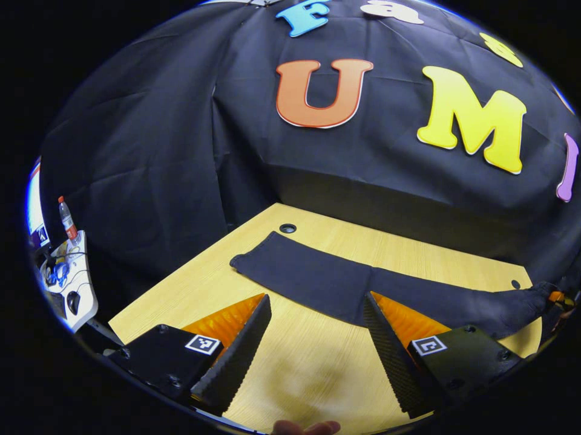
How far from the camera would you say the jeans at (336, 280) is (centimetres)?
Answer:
roughly 36.3cm
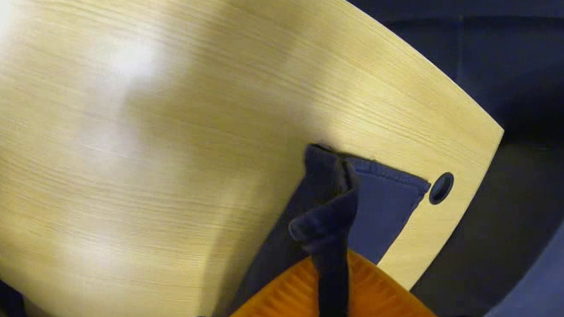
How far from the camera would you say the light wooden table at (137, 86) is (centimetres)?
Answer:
roughly 16.9cm
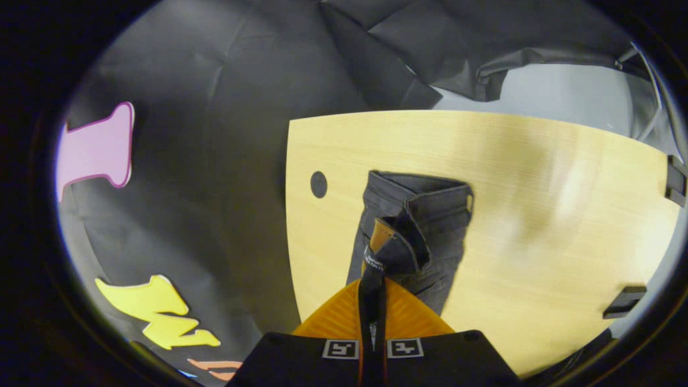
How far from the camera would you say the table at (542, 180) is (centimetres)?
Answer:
roughly 16.1cm
